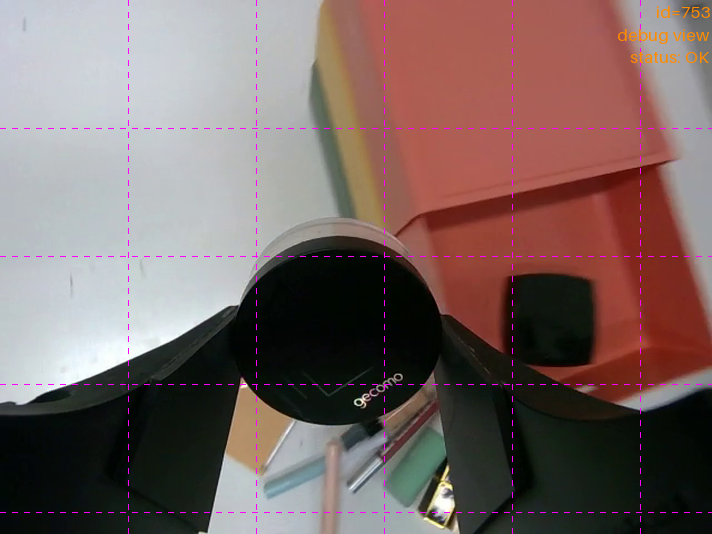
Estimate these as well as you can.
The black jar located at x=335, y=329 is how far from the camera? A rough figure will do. 5 in
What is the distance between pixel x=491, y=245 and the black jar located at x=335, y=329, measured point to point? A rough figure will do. 9 in
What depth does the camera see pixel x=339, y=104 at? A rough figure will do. 14 in
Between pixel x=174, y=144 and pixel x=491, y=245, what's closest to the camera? pixel x=491, y=245
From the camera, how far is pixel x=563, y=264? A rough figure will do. 13 in
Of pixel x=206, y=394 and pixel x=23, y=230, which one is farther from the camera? pixel x=23, y=230
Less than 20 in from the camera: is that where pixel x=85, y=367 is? yes
